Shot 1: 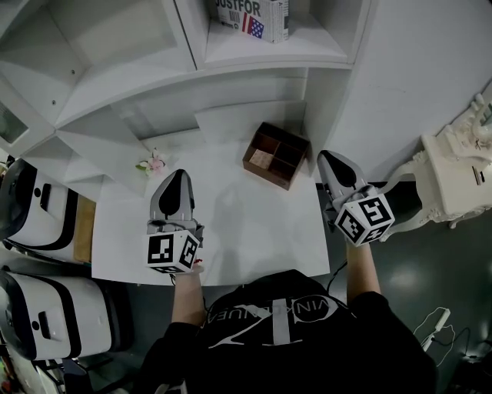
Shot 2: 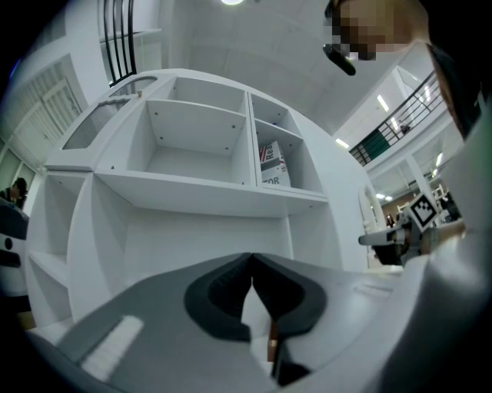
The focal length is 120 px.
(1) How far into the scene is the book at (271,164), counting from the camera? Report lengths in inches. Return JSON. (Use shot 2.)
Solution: {"estimate_in": 17.8}
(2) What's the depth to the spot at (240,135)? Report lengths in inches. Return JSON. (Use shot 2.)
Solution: {"estimate_in": 17.8}
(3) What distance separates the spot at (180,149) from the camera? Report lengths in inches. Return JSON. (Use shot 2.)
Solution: {"estimate_in": 20.3}
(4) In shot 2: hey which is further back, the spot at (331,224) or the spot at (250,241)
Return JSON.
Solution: {"estimate": "spot at (250,241)"}
